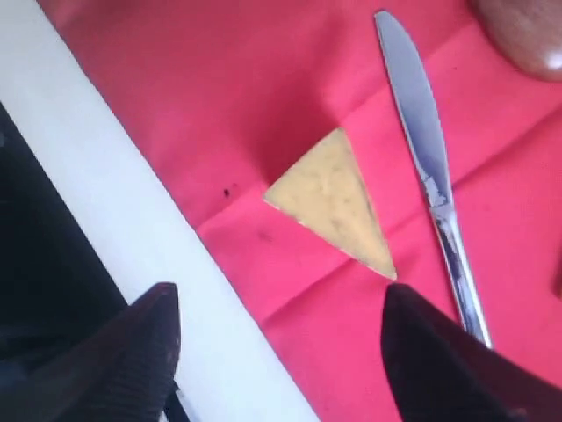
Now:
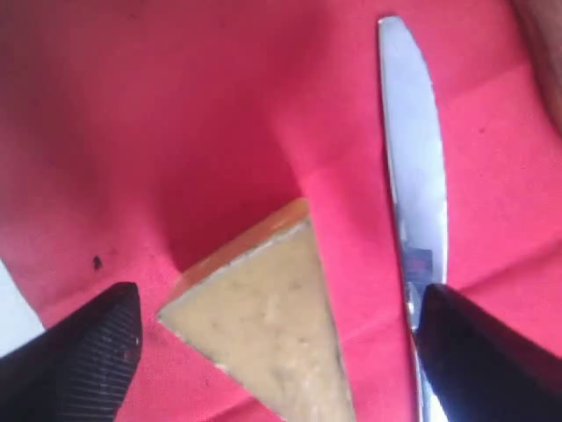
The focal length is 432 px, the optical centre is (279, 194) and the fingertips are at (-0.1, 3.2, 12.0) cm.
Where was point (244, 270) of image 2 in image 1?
[306, 163]
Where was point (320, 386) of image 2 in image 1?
[360, 227]
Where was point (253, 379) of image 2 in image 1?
[321, 227]
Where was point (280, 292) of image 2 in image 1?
[329, 174]
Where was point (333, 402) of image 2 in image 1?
[370, 235]
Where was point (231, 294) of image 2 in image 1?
[300, 178]
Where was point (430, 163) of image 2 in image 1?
[423, 96]
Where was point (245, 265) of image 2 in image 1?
[306, 159]
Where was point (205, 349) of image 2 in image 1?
[291, 213]
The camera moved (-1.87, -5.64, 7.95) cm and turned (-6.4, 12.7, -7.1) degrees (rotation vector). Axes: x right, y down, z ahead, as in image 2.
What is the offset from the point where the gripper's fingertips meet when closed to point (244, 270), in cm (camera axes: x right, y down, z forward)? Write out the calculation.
Match in image 1: (306, 163)
Lens distortion: small
With the camera's turn undone = (306, 163) rotated by (6.4, -12.7, 7.1) degrees = (216, 111)
Shift in y = 111 - 270 = -159 px
Pixels from centre = 111 - 194 = -83 px
Depth = (focal length * move down - pixels from centre * move ahead) / shift = (432 * (-5.64) - (-83) * 7.95) / (-159) = (-2436.48 - (-659.85)) / (-159) = -1776.63 / (-159) = 11.2 cm
Right of the camera = (x - centre x) * depth / focal length = (244 - 279) * 11.2 / 432 = -0.9 cm
Down from the camera = (y - centre y) * depth / focal length = (270 - 194) * 11.2 / 432 = 2.0 cm
Offset = (right, down, depth) - fingertips = (-0.9, 2.0, 11.2) - (-0.1, 3.2, 12.0) = (-0.8, -1.2, -0.8) cm
Between the fingers? maybe
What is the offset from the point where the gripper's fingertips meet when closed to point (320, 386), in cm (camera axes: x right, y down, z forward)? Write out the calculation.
Match in image 1: (360, 227)
Lens distortion: small
With the camera's turn undone = (360, 227) rotated by (6.4, -12.7, 7.1) degrees = (262, 182)
Shift in y = 182 - 386 = -204 px
Pixels from centre = 182 - 194 = -12 px
Depth = (focal length * move down - pixels from centre * move ahead) / shift = (432 * (-5.64) - (-12) * 7.95) / (-204) = (-2436.48 - (-95.4)) / (-204) = -2341.08 / (-204) = 11.5 cm
Right of the camera = (x - centre x) * depth / focal length = (320 - 279) * 11.5 / 432 = 1.1 cm
Down from the camera = (y - centre y) * depth / focal length = (386 - 194) * 11.5 / 432 = 5.1 cm
Offset = (right, down, depth) - fingertips = (1.1, 5.1, 11.5) - (-0.1, 3.2, 12.0) = (1.2, 1.9, -0.5) cm
Between the fingers? maybe
